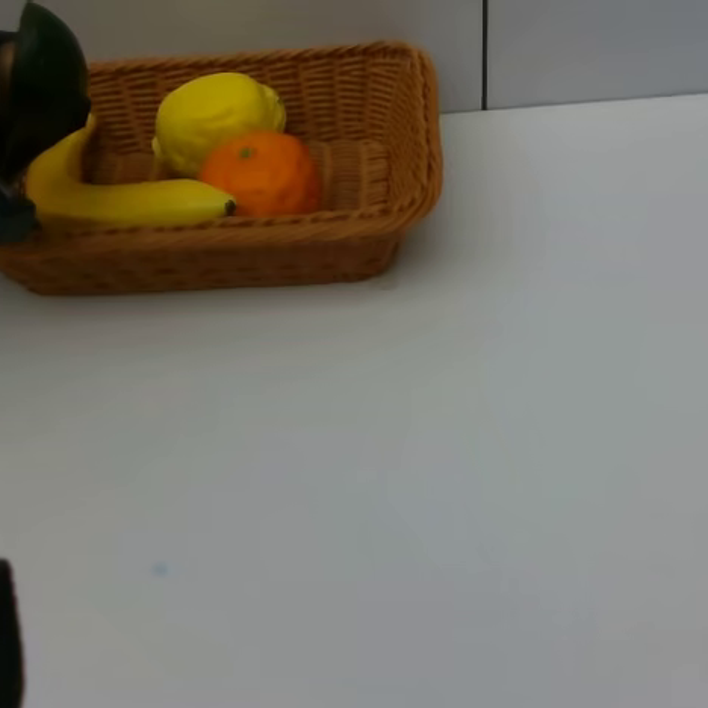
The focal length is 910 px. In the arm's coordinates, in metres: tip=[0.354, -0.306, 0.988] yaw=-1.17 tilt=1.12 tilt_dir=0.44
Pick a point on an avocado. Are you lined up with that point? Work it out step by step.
Avocado: pixel (47, 68)
Spot straight below the gripper: below the image
Gap right in the image ≈ -0.162 m
Gap up in the image ≈ 0.350 m
Image right, in the arm's axes = (cos(yaw), sin(yaw)) = (cos(-1.17), sin(-1.17)) = (0.390, -0.921)
Image up, in the arm's axes = (-sin(yaw), cos(yaw)) = (0.921, 0.390)
Move = gap right * image right + gap up * image up = -0.162 * (0.390, -0.921) + 0.350 * (0.921, 0.390) = (0.259, 0.286) m
Target = tip + move = (0.354, -0.306) + (0.259, 0.286) = (0.613, -0.020) m
Length of the move = sqrt(0.259^2 + 0.286^2) = 0.386 m
Lined up (within 0.02 m)? 0.386 >= 0.02, so no
